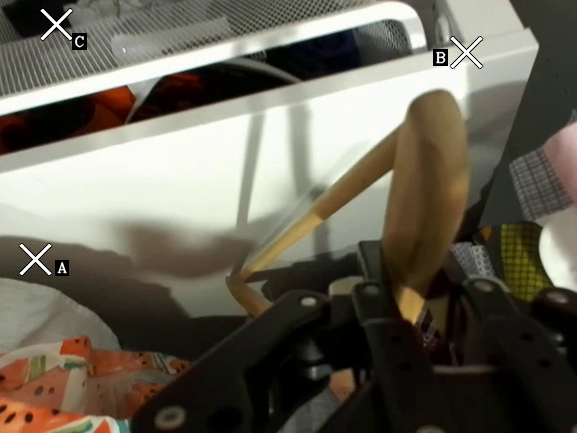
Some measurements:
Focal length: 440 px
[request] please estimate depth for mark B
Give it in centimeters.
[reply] In this image, the depth of mark B is roughly 26.2 cm.
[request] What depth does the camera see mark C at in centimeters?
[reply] The z-distance from the camera to mark C is 53.6 cm.
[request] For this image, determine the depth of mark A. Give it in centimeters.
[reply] Mark A appears at a camera distance of 40.2 cm.
